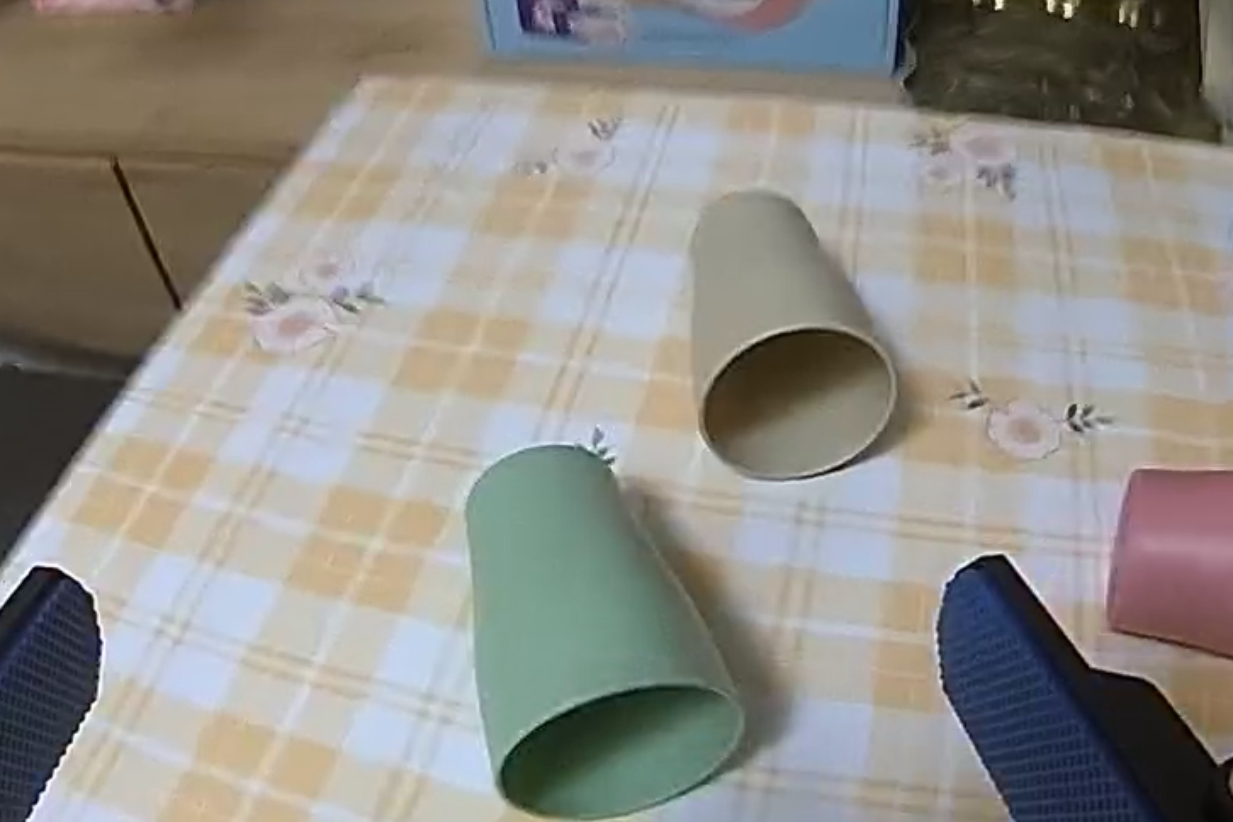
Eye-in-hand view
Which has fewer pixel columns between it and the image's right edge: the beige cup @ (807, 401) or the green cup @ (571, 600)?
(A) the beige cup
(B) the green cup
Answer:
(A)
If the green cup @ (571, 600) tows the beige cup @ (807, 401) behind it, which way is the pair heading in the image, right or left?
(A) left
(B) right
Answer:
(A)
